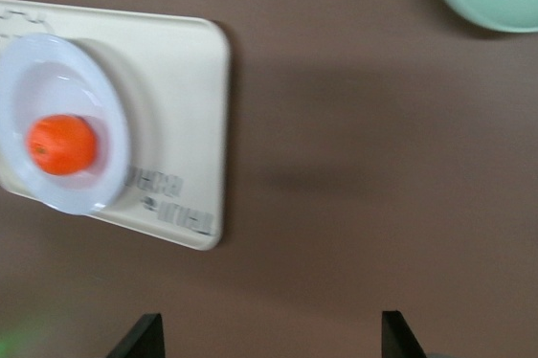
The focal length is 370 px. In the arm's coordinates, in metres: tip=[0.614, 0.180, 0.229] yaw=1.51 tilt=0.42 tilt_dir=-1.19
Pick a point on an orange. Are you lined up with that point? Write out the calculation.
Orange: at (60, 142)
Going straight down, the gripper lands at: (371, 180)
Gap right in the image: about -0.353 m
Gap up in the image: about 0.029 m
Image right, in the arm's axes = (cos(yaw), sin(yaw)) = (cos(1.51), sin(1.51)) = (0.061, 0.998)
Image up, in the arm's axes = (-sin(yaw), cos(yaw)) = (-0.998, 0.061)
Move = gap right * image right + gap up * image up = -0.353 * (0.061, 0.998) + 0.029 * (-0.998, 0.061) = (-0.050, -0.351) m
Target = tip + move = (0.614, 0.180) + (-0.050, -0.351) = (0.564, -0.171) m
Length of the move = sqrt((-0.050)^2 + (-0.351)^2) = 0.355 m
Lined up (within 0.02 m)? 0.355 >= 0.02, so no
